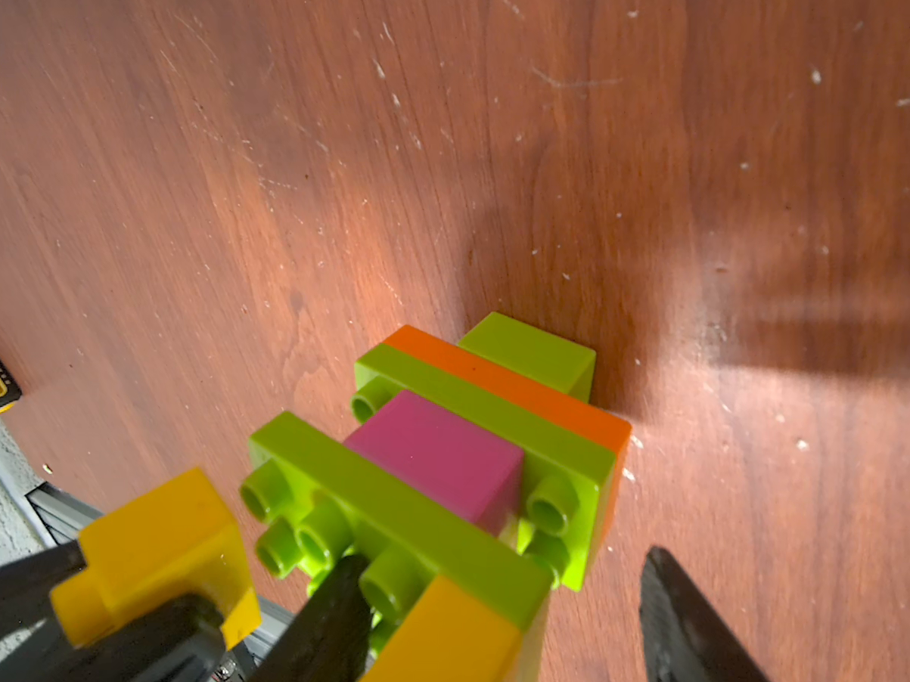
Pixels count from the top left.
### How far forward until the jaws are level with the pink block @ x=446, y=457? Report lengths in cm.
1.2

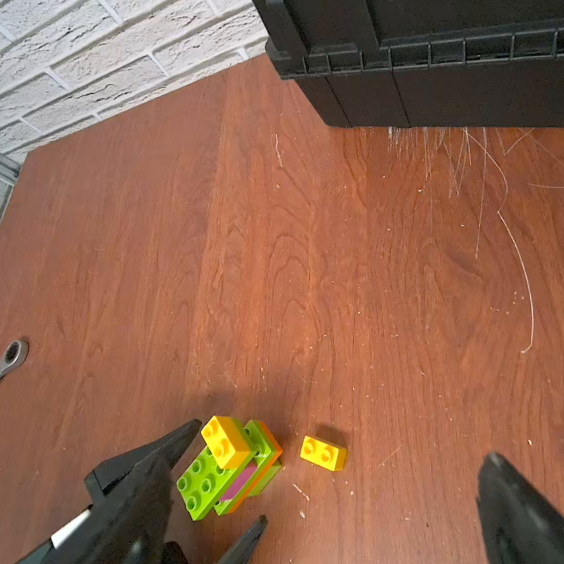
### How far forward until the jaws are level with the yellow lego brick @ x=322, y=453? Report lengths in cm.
14.9

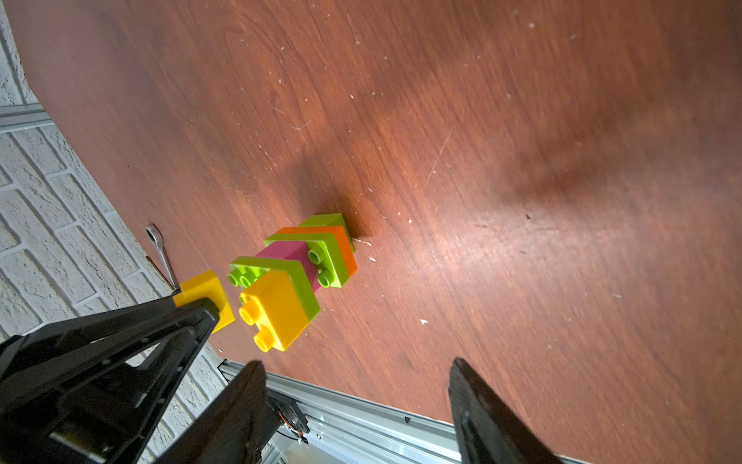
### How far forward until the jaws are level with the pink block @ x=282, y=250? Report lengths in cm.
7.0

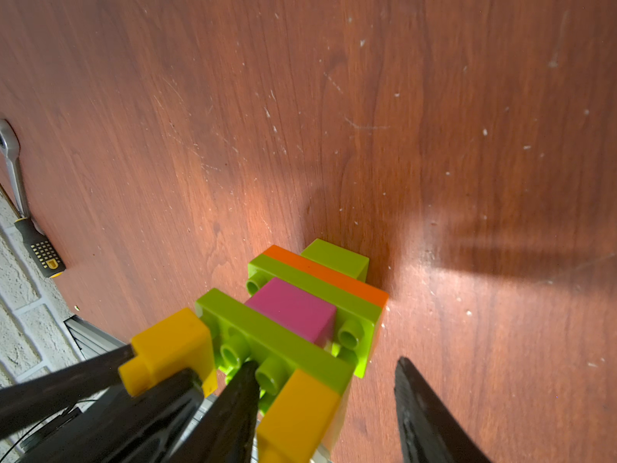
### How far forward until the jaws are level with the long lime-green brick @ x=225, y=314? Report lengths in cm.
0.7

